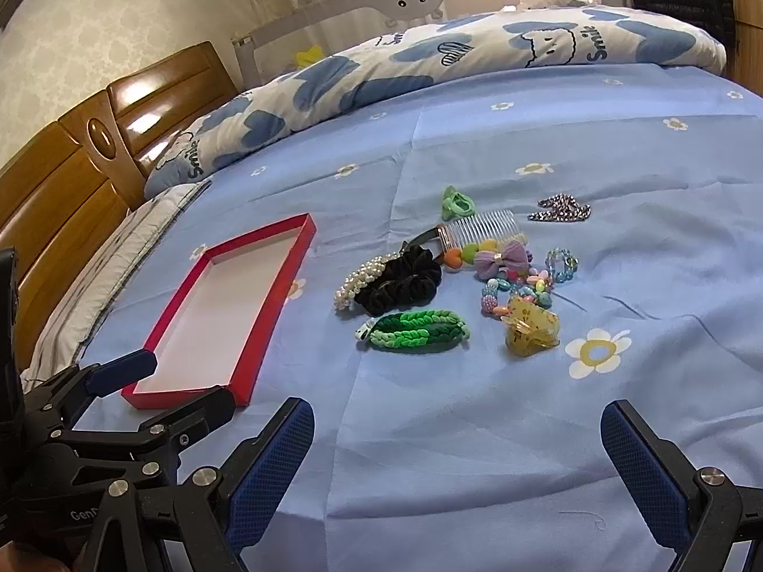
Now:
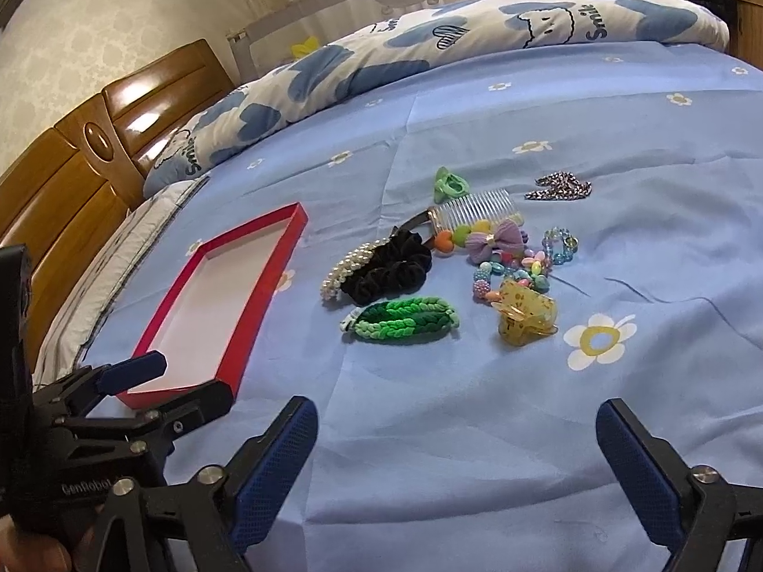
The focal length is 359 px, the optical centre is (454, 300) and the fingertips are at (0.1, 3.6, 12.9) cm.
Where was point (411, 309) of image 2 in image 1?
[424, 320]
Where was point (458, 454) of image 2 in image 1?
[468, 453]
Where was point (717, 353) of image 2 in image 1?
[705, 365]
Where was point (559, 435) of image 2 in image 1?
[562, 436]
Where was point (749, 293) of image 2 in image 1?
[736, 311]
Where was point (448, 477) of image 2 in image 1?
[460, 474]
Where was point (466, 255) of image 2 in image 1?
[474, 271]
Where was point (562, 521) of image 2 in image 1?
[565, 512]
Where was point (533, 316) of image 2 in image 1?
[539, 330]
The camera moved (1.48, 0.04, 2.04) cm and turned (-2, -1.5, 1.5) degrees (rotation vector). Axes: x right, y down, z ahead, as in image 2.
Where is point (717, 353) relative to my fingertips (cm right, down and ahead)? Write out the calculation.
Same point in image 1: (705, 365)
Lens distortion: too large to triangulate
Depth by eye ≈ 17.0 cm
Right of the camera ≈ 15.7 cm
Down from the camera ≈ 3.2 cm
From the fingertips = (right, down, depth) - fingertips = (15.7, 3.2, 17.0) - (0.1, 3.6, 12.9) = (15.6, -0.4, 4.1) cm
Between the fingers? no
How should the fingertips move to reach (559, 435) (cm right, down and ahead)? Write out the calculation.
Same point in image 1: (562, 436)
Lens distortion: too large to triangulate
Depth by eye ≈ 16.9 cm
Right of the camera ≈ 5.4 cm
Down from the camera ≈ 6.9 cm
From the fingertips = (right, down, depth) - fingertips = (5.4, 6.9, 16.9) - (0.1, 3.6, 12.9) = (5.3, 3.3, 4.0) cm
Between the fingers? no
